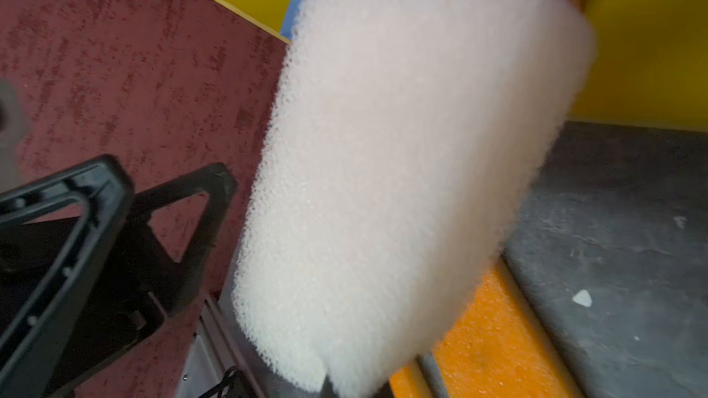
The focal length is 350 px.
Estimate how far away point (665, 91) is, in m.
0.180
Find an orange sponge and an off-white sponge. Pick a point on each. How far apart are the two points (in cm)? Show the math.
Orange sponge: pixel (506, 375), depth ≈ 19.7 cm
Off-white sponge: pixel (437, 62), depth ≈ 6.4 cm
Difference across the image ≈ 14.5 cm
Depth difference = 19.7 - 6.4 = 13.3 cm
Distance = √(difference across the image² + depth difference²) = √(14.5² + 13.3²) = 19.7 cm
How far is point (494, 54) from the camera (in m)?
0.060
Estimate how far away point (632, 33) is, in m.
0.198
